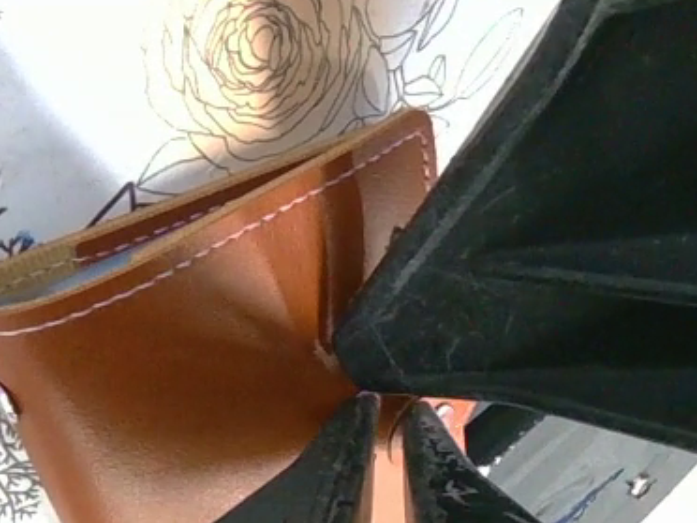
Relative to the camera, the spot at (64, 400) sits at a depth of 0.109m.
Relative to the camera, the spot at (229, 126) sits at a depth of 0.124m.
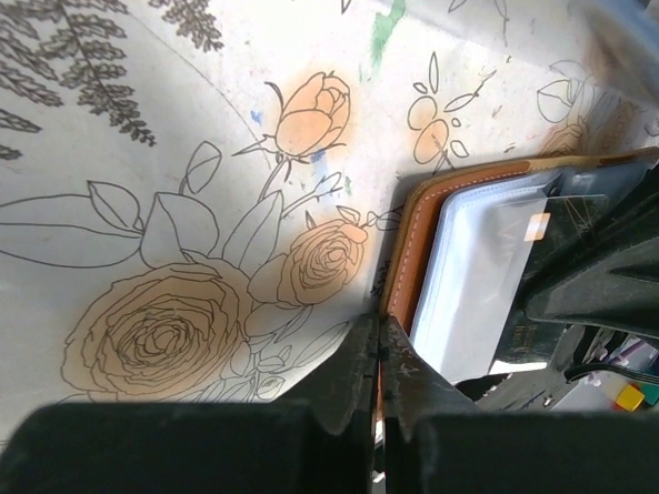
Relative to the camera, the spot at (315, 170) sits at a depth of 0.107m.
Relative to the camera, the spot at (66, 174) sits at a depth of 0.079m.
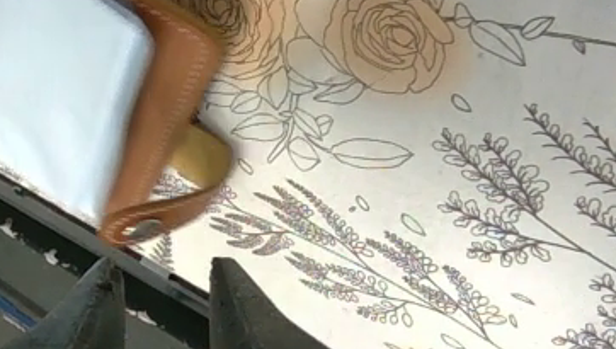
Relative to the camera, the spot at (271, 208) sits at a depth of 0.206m.
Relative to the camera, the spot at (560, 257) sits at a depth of 0.168m.
